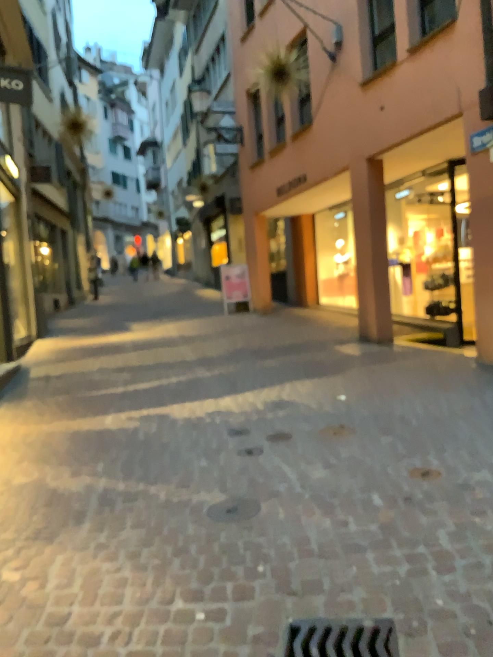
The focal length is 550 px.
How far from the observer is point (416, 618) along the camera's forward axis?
195 centimetres

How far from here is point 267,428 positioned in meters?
4.20

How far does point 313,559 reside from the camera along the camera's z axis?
7.80 feet

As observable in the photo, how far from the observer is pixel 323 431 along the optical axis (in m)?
4.07

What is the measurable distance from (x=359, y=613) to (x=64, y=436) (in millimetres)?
2901

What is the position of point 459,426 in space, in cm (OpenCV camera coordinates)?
(151, 74, 391)

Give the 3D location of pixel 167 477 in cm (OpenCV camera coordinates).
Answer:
(-47, 94, 336)

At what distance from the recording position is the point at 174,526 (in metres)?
2.73

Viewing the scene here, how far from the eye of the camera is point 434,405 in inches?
173

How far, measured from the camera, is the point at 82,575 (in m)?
2.34

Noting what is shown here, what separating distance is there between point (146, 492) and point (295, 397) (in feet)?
6.78

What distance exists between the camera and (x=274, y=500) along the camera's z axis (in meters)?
2.97

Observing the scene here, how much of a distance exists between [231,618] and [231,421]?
2424 mm

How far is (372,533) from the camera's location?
101 inches

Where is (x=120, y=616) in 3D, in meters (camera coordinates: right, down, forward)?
(-0.47, 1.10, 2.07)

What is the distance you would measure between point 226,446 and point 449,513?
1.62m
